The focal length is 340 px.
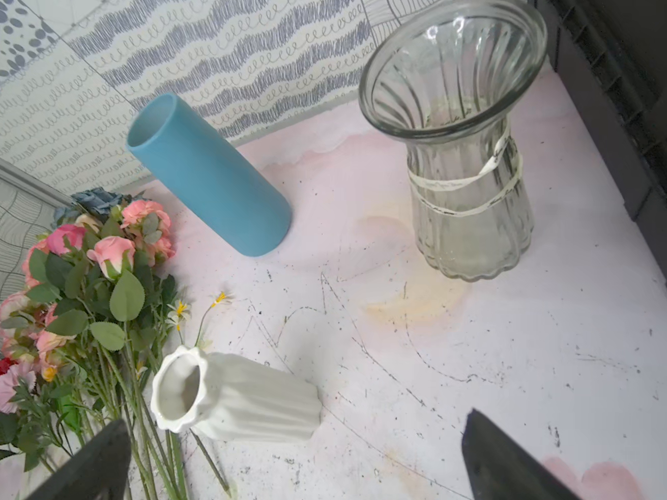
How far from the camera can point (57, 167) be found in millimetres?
685

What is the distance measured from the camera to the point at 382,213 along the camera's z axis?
431mm

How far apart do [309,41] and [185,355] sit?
1.442 ft

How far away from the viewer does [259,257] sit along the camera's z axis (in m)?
0.478

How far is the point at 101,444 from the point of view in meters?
0.077

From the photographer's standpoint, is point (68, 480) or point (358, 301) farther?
point (358, 301)

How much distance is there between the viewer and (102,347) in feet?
1.443

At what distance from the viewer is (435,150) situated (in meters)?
0.219

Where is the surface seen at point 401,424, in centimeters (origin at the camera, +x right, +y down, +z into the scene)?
(6.0, 15.1, 33.2)

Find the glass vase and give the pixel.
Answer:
[459,152]

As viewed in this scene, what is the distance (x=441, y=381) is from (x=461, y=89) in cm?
23.5

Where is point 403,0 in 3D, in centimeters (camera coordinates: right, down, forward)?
(8.9, -30.5, 45.3)

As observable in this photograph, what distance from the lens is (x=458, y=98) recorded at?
0.245 metres

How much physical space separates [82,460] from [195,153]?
0.307 meters

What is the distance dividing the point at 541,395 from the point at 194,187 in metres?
0.363

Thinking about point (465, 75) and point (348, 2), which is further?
point (348, 2)

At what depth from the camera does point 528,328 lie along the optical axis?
32.6 centimetres

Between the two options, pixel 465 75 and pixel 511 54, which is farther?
pixel 465 75
